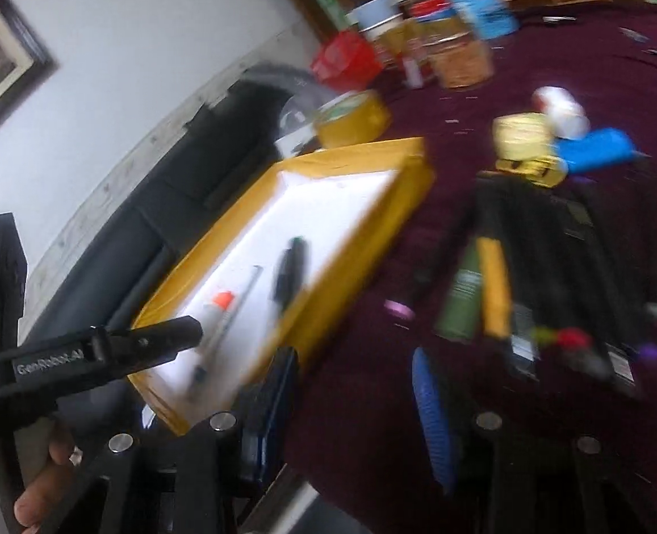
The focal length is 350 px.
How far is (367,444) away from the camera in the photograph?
179mm

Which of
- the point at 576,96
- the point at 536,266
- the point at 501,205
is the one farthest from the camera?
the point at 576,96

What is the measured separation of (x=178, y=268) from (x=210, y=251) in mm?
46

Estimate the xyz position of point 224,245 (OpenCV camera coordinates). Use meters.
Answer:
(-0.128, -0.026, 0.414)

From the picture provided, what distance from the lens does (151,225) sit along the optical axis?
3.640 feet

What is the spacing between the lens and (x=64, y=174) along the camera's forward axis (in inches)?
42.06

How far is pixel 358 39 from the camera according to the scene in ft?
3.469

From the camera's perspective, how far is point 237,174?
1288 millimetres

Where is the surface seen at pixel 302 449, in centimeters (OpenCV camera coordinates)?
(-1.8, 11.5, 20.0)

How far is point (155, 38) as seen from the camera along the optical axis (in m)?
1.193

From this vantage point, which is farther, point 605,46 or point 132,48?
point 132,48

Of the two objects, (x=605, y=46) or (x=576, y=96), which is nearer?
(x=576, y=96)

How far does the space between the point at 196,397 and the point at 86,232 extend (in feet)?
4.102

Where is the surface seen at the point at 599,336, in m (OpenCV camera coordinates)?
(0.130, 0.034, 0.128)

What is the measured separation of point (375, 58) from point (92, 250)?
1.235 m

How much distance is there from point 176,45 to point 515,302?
1.714 m

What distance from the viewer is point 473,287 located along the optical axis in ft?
0.652

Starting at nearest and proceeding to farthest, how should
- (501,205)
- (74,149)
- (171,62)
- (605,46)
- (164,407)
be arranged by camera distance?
(501,205) < (164,407) < (605,46) < (74,149) < (171,62)

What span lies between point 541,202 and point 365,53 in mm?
1108

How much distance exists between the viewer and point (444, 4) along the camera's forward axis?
0.341 m

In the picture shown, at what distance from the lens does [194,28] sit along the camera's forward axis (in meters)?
1.293

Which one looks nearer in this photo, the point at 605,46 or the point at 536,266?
the point at 536,266

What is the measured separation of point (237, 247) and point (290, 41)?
67.38 inches
